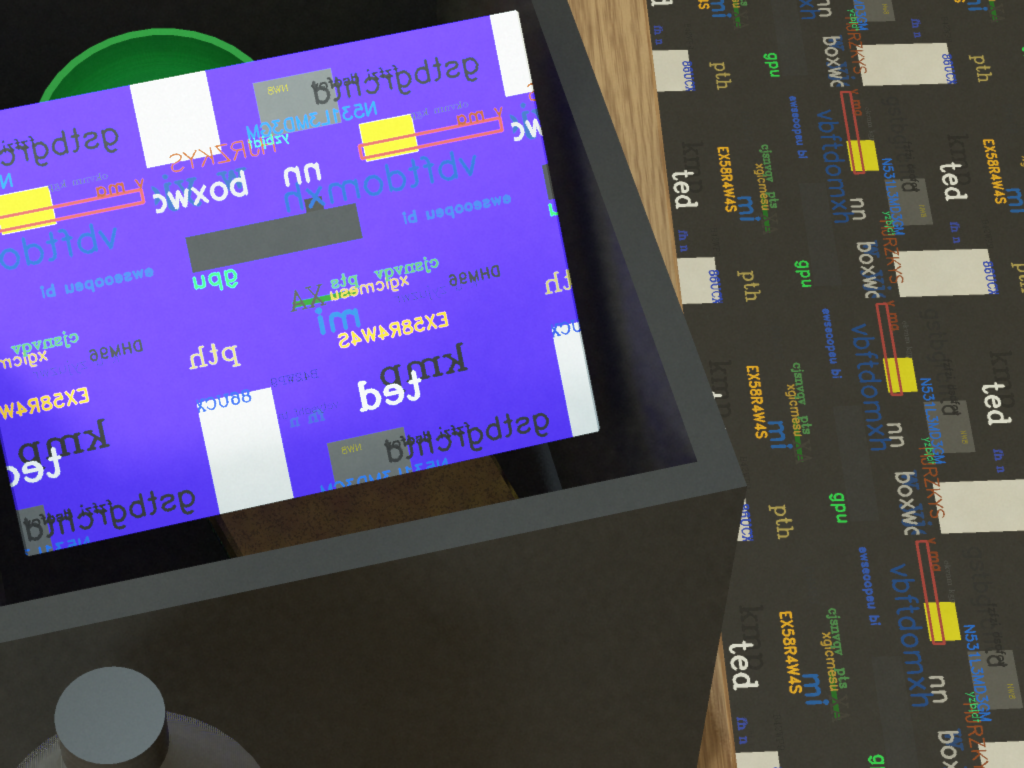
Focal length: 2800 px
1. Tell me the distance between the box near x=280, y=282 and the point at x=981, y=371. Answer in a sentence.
The direct distance between the box near x=280, y=282 and the point at x=981, y=371 works out to 148.4 centimetres.
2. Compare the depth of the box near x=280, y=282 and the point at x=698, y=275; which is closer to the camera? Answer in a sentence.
Depth-wise, of the box near x=280, y=282 and the point at x=698, y=275, the nearer is the box near x=280, y=282.
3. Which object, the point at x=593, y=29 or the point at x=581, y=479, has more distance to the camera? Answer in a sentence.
Of the point at x=593, y=29 and the point at x=581, y=479, the one with the larger depth is the point at x=593, y=29.
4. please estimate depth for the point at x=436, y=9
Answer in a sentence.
The distance from the camera to the point at x=436, y=9 comes out to 124.7 centimetres.
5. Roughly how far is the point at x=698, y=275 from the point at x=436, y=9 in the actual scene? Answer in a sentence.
The vector from the point at x=698, y=275 to the point at x=436, y=9 has a length of 120.0 centimetres.
